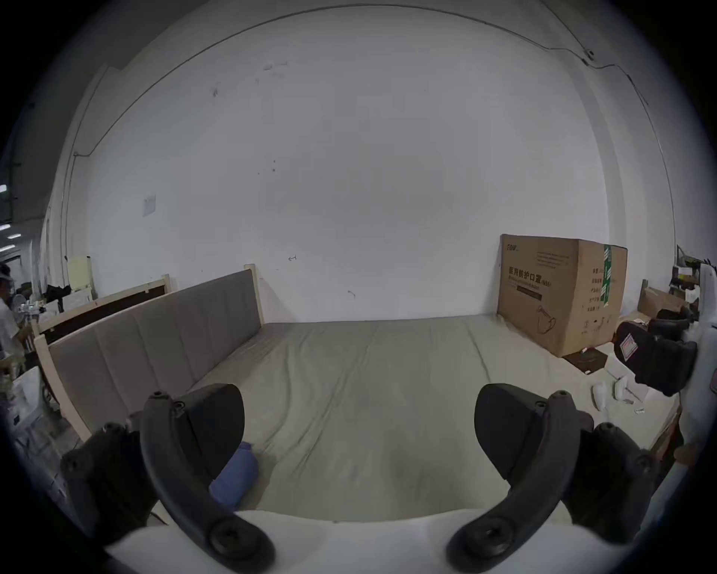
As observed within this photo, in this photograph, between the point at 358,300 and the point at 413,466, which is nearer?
the point at 413,466

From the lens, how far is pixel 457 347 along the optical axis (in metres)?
0.835

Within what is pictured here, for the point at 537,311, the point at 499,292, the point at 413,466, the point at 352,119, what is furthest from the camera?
the point at 499,292

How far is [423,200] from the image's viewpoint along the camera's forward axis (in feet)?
3.535

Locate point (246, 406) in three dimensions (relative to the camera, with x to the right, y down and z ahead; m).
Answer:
(-0.354, 0.373, 0.541)

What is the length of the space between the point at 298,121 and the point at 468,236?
122.2 centimetres

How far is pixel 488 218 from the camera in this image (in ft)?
3.516

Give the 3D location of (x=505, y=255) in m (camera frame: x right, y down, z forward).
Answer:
(0.875, -0.193, 1.071)

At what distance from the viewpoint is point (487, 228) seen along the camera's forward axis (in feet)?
3.564

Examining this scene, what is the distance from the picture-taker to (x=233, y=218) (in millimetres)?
1135

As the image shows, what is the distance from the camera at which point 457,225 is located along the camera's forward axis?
109.8 centimetres

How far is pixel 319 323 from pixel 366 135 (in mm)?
1127

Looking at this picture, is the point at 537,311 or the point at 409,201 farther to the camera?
the point at 409,201

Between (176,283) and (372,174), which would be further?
(176,283)

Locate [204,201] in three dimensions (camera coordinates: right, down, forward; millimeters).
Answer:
(-1046, -581, 1113)

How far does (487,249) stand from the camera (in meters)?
1.115

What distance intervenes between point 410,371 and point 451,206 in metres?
0.910

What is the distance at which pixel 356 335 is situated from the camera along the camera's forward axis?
3.405ft

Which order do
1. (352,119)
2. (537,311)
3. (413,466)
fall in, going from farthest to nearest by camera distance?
(352,119) > (537,311) > (413,466)

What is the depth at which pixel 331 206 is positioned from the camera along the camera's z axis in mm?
1108

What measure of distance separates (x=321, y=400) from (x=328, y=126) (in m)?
1.347

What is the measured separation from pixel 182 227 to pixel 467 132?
2.003 meters

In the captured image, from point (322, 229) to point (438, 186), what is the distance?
699 millimetres
